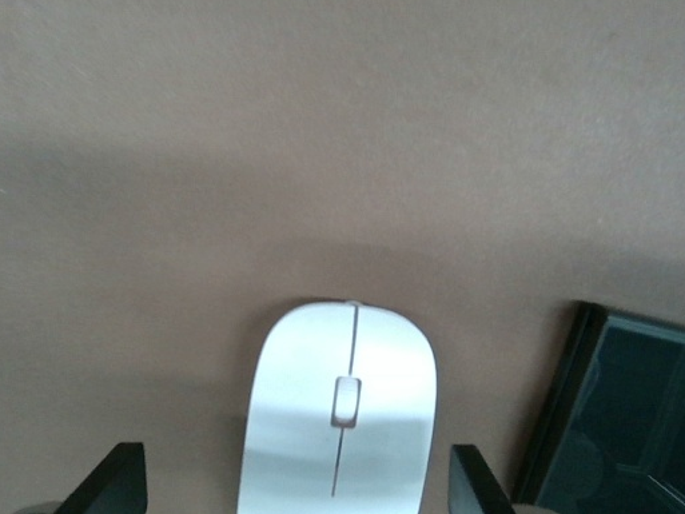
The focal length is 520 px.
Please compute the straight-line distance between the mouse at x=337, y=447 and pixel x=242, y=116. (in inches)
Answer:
4.0
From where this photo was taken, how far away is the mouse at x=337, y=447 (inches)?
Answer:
5.9
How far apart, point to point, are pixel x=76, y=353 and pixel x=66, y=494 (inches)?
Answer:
2.1
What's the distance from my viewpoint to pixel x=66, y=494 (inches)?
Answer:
6.8
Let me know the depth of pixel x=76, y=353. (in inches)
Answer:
6.5
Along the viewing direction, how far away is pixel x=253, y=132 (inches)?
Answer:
6.1
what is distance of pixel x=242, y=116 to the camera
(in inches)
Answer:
6.1
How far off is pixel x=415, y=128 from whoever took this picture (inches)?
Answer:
6.2
